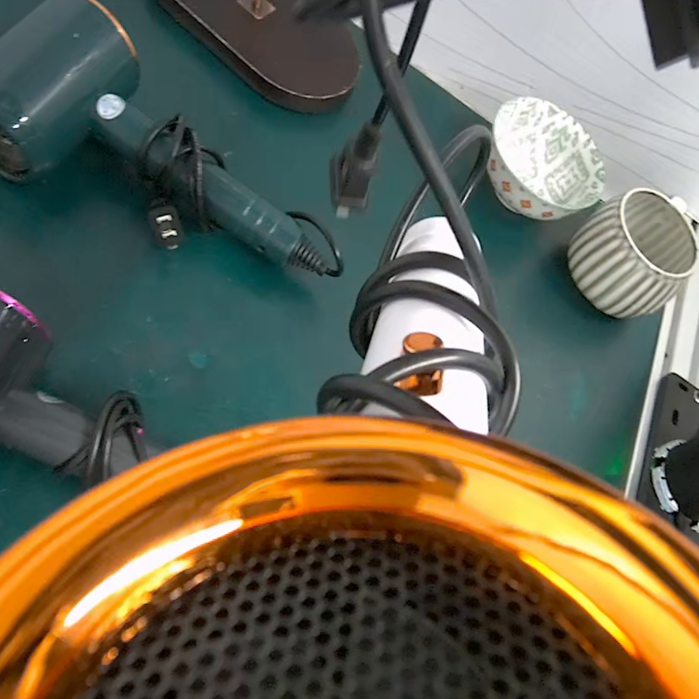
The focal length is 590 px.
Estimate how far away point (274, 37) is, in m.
0.520
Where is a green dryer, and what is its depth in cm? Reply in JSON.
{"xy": [45, 83], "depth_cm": 37.2}
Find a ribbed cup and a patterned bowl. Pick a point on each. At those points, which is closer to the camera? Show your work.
Ribbed cup: pixel (633, 249), depth ≈ 48.4 cm
Patterned bowl: pixel (545, 155), depth ≈ 54.3 cm
Compare the depths: 48.4 < 54.3
Closer to the camera: ribbed cup
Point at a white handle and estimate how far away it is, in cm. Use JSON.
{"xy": [426, 322], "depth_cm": 21.2}
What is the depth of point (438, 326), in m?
0.210
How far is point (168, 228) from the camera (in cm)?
41.4
